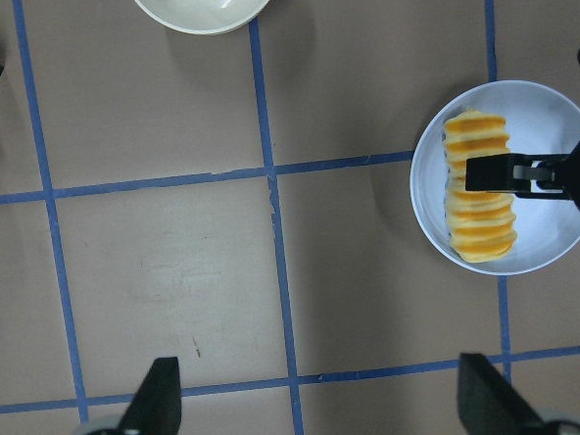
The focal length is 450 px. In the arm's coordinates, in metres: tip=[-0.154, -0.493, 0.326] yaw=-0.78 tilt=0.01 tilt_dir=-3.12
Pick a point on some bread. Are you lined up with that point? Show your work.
Bread: at (479, 217)
Spot straight below the gripper: (293, 220)
Offset right in the picture ≈ 0.184 m
Offset up in the picture ≈ 0.007 m
Picture right, in the arm's axes = (cos(yaw), sin(yaw)) = (cos(-0.78), sin(-0.78)) = (0.711, -0.703)
Picture up, in the arm's axes = (-sin(yaw), cos(yaw)) = (0.703, 0.711)
Move = offset right * picture right + offset up * picture up = 0.184 * (0.711, -0.703) + 0.007 * (0.703, 0.711) = (0.136, -0.124) m
New position = tip + move = (-0.154, -0.493) + (0.136, -0.124) = (-0.018, -0.617) m
Length of the move = sqrt(0.136^2 + (-0.124)^2) = 0.184 m
Lined up (within 0.02 m)? 0.184 >= 0.02, so no
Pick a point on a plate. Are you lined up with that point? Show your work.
Plate: at (547, 123)
Spot straight below the gripper: (293, 220)
Offset right in the picture ≈ 0.269 m
Offset up in the picture ≈ 0.101 m
Picture right, in the arm's axes = (cos(yaw), sin(yaw)) = (cos(-0.78), sin(-0.78)) = (0.711, -0.703)
Picture up, in the arm's axes = (-sin(yaw), cos(yaw)) = (0.703, 0.711)
Move = offset right * picture right + offset up * picture up = 0.269 * (0.711, -0.703) + 0.101 * (0.703, 0.711) = (0.262, -0.117) m
New position = tip + move = (-0.154, -0.493) + (0.262, -0.117) = (0.108, -0.610) m
Length of the move = sqrt(0.262^2 + (-0.117)^2) = 0.287 m
Lined up (within 0.02 m)? 0.287 >= 0.02, so no
